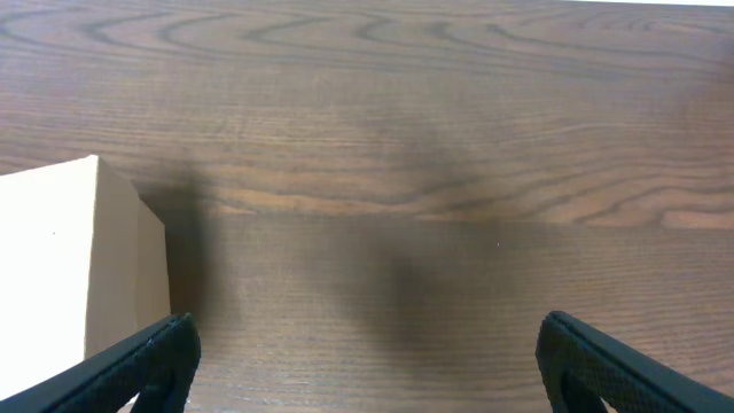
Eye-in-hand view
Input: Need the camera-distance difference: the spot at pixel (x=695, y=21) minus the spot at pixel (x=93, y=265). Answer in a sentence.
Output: In this image, the spot at pixel (x=695, y=21) is behind the spot at pixel (x=93, y=265) by roughly 0.295 metres.
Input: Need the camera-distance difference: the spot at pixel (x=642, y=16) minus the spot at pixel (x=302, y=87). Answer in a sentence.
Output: In this image, the spot at pixel (x=642, y=16) is behind the spot at pixel (x=302, y=87) by roughly 0.085 metres.
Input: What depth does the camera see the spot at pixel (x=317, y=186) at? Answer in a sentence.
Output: The camera is separated from the spot at pixel (x=317, y=186) by 0.343 metres.
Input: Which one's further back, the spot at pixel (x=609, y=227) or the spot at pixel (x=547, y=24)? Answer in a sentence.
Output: Seen from the camera, of the spot at pixel (x=609, y=227) and the spot at pixel (x=547, y=24) the further one is the spot at pixel (x=547, y=24).
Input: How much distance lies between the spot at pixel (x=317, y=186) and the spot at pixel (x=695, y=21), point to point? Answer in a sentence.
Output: A straight line from the spot at pixel (x=317, y=186) to the spot at pixel (x=695, y=21) would be 0.554 metres long.
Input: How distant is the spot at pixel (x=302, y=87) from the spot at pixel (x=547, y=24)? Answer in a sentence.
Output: The spot at pixel (x=302, y=87) lies at a distance from the spot at pixel (x=547, y=24) of about 0.332 metres.
